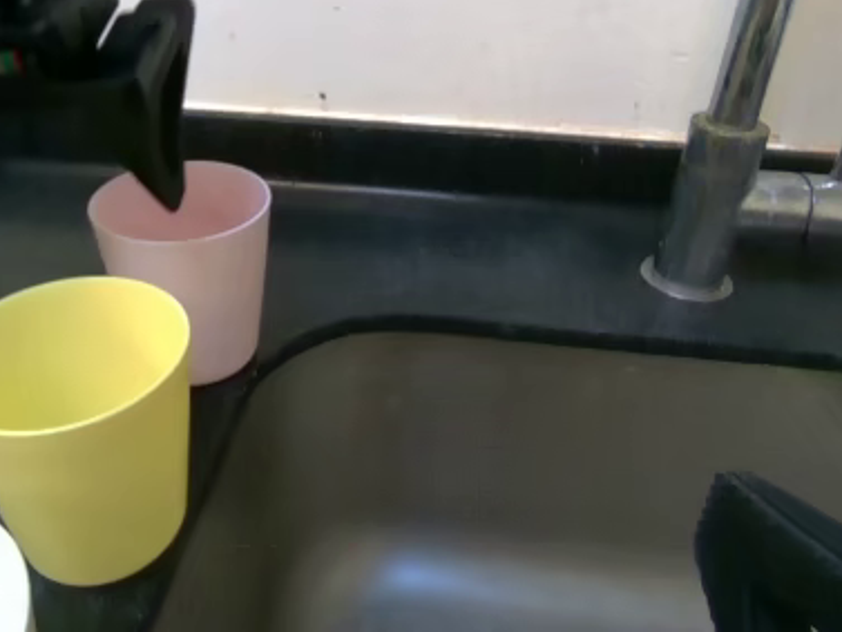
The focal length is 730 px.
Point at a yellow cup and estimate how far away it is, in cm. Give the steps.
Position in the image: (59, 371)
Edges: (60, 282), (60, 581)
Size in pixels = 581 - 282 = 299 px
Physical size ≈ 9.9 cm
Depth = focal length × physical size / size in pixels = 730 × 9.9 / 299 = 24.2 cm
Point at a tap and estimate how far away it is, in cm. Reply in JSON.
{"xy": [733, 197], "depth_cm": 36.8}
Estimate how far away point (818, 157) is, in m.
0.458
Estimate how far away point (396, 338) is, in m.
0.382
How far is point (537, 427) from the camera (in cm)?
34.4
